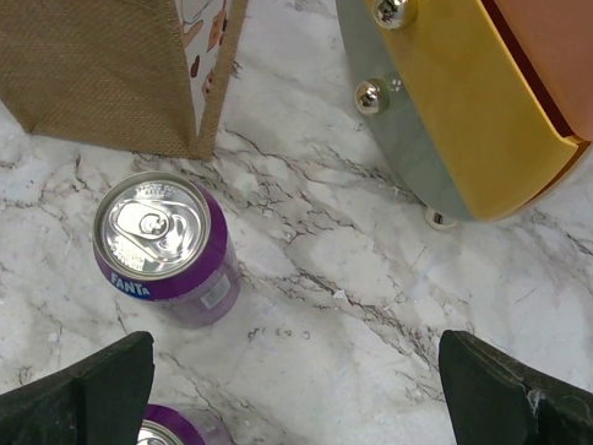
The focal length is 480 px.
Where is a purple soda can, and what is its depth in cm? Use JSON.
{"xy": [162, 244], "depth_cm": 22.2}
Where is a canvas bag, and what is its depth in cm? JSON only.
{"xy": [121, 66], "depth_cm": 27.0}
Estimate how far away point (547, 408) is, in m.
0.086
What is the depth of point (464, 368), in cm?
12.5
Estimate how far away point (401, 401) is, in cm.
32.5
